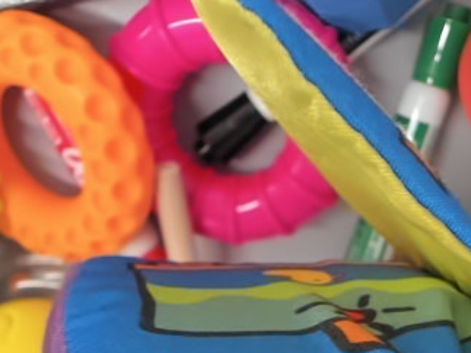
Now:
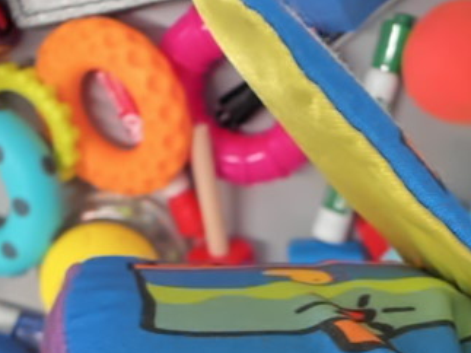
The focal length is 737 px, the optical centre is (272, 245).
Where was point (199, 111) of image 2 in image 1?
[167, 144]
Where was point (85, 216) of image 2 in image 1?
[16, 286]
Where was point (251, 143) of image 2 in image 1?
[243, 187]
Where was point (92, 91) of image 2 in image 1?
[20, 114]
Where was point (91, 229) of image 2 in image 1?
[13, 310]
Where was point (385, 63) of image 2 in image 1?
[432, 74]
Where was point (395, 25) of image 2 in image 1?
[447, 21]
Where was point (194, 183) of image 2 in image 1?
[163, 241]
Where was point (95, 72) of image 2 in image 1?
[18, 89]
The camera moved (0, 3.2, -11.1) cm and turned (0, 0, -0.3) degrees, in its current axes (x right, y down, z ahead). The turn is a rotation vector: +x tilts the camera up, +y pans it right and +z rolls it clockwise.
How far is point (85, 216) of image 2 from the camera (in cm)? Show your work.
Same point in image 1: (16, 286)
Lens distortion: small
With the camera's turn undone = (16, 286) rotated by (0, 0, 0.3) degrees = (16, 285)
Shift in x = 16 - 85 = -69 px
Pixels from centre = 16 - 272 = -256 px
Depth = (focal length × move right - pixels from centre × move ahead) / shift = (737 × 0 - (-256) × (-11.1)) / (-69) = (0 - 2841.6) / (-69) = -2841.6 / (-69) = 41.2 cm
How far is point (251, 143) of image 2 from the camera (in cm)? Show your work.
Same point in image 1: (243, 187)
Lens distortion: small
With the camera's turn undone = (243, 187) rotated by (0, 0, 0.3) degrees = (243, 187)
Shift in y = 187 - 143 = 44 px
Pixels from centre = 187 - 245 = -58 px
Depth = (focal length × move down - pixels from centre × move ahead) / shift = (737 × 3.2 - (-58) × (-11.1)) / 44 = (2358.4 - 643.8) / 44 = 1714.6 / 44 = 39.0 cm
